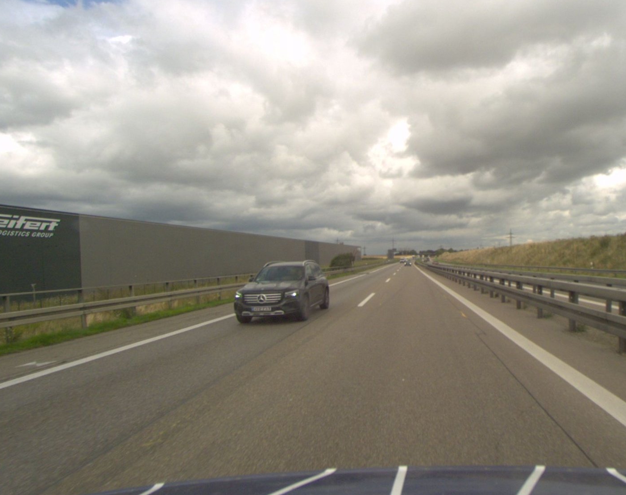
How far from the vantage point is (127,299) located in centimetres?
1447

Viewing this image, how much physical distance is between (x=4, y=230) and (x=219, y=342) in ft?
254

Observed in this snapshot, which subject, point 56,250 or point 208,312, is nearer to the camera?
point 208,312

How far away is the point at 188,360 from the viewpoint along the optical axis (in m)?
8.01

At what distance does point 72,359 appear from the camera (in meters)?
9.19

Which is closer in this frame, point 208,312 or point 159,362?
point 159,362

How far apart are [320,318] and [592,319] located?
7595 millimetres

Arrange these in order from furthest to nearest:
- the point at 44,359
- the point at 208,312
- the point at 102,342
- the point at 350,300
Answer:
the point at 350,300, the point at 208,312, the point at 102,342, the point at 44,359

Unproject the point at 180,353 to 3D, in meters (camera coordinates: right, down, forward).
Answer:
(-2.43, 2.09, 8.69)

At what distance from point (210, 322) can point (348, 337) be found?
20.3 ft

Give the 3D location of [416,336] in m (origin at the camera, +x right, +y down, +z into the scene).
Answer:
(2.35, 1.95, 8.57)

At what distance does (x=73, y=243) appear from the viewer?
3375 inches

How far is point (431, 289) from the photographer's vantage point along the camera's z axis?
21732 mm

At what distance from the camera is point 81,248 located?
87.5 meters

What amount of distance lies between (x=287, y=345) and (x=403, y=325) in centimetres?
324

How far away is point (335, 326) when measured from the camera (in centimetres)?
1068

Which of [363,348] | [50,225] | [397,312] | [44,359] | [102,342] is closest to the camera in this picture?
[363,348]

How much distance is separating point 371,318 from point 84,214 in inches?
3460

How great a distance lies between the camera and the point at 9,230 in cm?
7476

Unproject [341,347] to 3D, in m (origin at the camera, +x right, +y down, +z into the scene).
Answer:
(0.66, 1.97, 8.01)

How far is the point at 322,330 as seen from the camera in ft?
33.5

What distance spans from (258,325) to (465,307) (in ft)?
21.8

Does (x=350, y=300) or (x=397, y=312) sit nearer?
(x=397, y=312)
